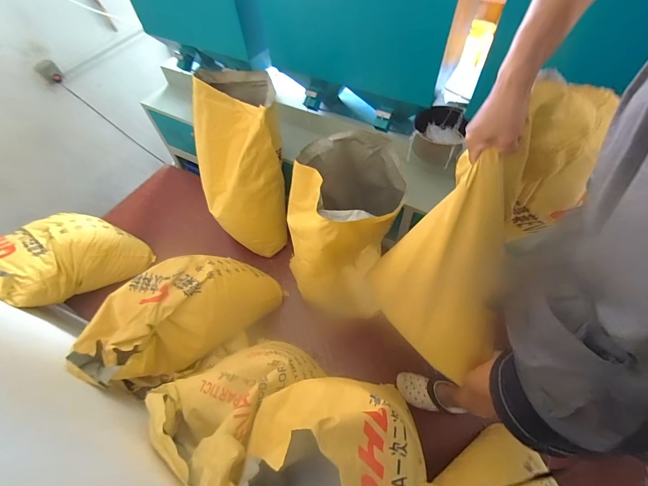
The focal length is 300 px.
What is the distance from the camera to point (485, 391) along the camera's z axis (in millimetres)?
632

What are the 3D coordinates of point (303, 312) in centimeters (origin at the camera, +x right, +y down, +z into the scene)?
(-8.5, 29.4, 127.2)

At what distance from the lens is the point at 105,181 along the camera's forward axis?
167.0 centimetres

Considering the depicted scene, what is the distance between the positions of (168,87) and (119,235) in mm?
802

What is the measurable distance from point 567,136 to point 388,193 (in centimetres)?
61.5

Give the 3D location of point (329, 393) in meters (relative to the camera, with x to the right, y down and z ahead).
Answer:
(0.013, 0.351, 0.704)

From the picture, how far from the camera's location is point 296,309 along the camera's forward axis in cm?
127.3

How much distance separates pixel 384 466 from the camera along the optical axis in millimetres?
575

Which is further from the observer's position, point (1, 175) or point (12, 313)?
point (1, 175)

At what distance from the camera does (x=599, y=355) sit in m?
0.324

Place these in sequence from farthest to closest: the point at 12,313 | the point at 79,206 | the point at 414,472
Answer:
the point at 79,206 → the point at 12,313 → the point at 414,472

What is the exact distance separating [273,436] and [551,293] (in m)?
0.602

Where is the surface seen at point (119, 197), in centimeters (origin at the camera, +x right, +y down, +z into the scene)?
(-118.7, -26.5, 175.3)

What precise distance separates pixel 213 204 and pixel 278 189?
25.9 cm

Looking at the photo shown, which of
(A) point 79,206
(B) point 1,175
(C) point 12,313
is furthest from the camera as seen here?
(A) point 79,206

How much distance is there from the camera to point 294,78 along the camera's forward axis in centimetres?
113.3

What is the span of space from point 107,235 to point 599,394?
1540 mm

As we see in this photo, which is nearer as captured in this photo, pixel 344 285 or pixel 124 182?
pixel 344 285

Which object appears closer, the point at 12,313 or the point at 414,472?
the point at 414,472

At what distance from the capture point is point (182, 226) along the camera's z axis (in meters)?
1.495

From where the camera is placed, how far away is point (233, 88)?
109.5cm

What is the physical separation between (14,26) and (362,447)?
1893 mm

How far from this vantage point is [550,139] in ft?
1.563
